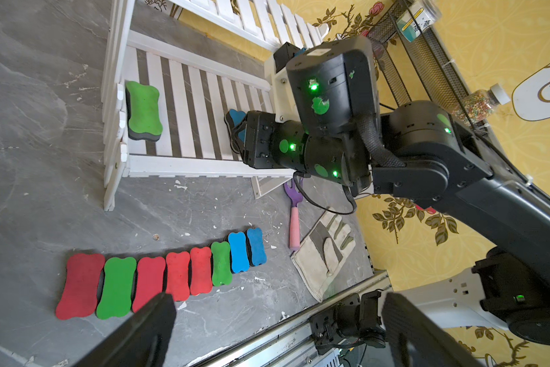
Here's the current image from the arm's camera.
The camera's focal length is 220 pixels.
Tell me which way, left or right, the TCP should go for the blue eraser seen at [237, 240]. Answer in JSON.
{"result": "left"}

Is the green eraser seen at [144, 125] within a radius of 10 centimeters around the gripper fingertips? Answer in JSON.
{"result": false}

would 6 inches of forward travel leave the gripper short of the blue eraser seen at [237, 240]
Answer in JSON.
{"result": true}

